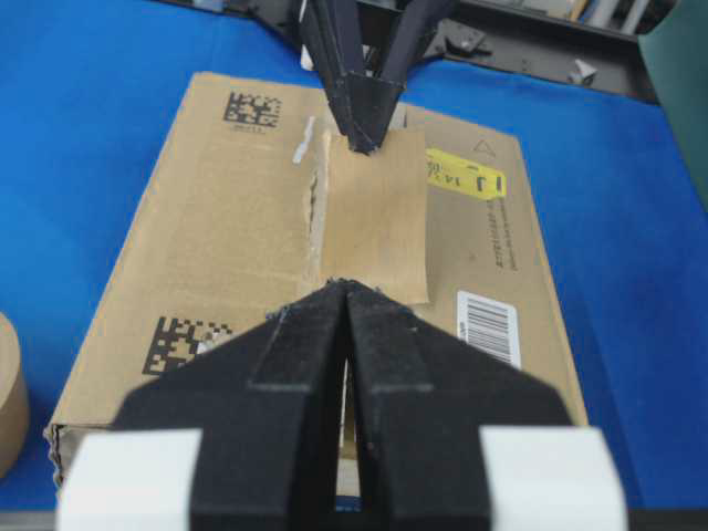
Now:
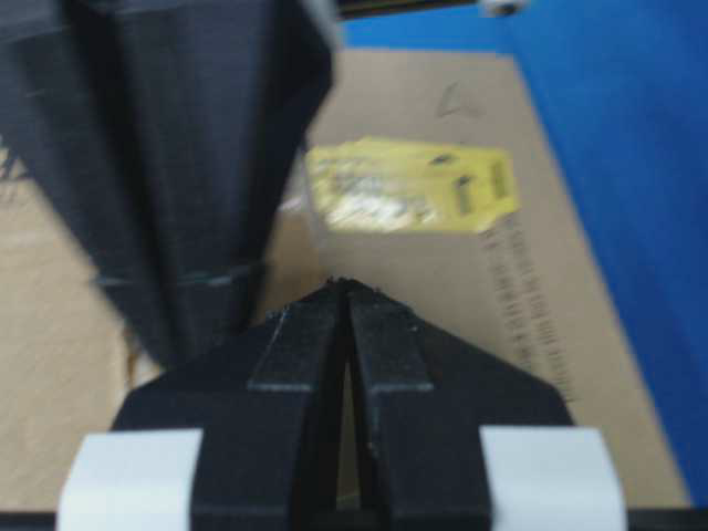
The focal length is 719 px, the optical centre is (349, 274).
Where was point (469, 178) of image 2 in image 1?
[483, 178]
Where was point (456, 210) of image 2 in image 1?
[474, 188]
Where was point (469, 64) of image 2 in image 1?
[493, 135]
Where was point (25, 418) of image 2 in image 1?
[265, 205]
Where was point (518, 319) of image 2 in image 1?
[497, 235]
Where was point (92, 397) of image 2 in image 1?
[295, 206]
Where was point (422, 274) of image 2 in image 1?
[453, 206]
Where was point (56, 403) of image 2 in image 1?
[279, 204]
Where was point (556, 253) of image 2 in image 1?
[522, 218]
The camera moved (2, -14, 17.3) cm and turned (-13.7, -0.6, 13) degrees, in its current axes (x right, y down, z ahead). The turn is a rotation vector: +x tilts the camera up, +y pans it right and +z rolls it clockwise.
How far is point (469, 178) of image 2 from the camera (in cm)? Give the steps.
Match in image 1: (483, 178)
Lens distortion: small
With the camera's turn undone = (483, 178) rotated by (13.7, 0.6, -13) degrees = (453, -37)
Shift in y = -37 - 178 = -215 px
Pixels from centre = -37 - 274 = -311 px
Depth = (focal length * move down - pixels from centre * move ahead) / shift = (719 * (-14) - (-311) * 17.3) / (-215) = (-10066 - (-5380.3)) / (-215) = -4685.7 / (-215) = 21.8 cm
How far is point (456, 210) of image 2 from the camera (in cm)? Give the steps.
Match in image 1: (474, 188)
Lens distortion: small
With the camera's turn undone = (474, 188) rotated by (13.7, 0.6, -13) degrees = (446, -23)
Shift in y = -23 - 210 = -233 px
Pixels from centre = -23 - 274 = -297 px
Depth = (focal length * move down - pixels from centre * move ahead) / shift = (719 * (-14) - (-297) * 17.3) / (-233) = (-10066 - (-5138.1)) / (-233) = -4927.9 / (-233) = 21.1 cm
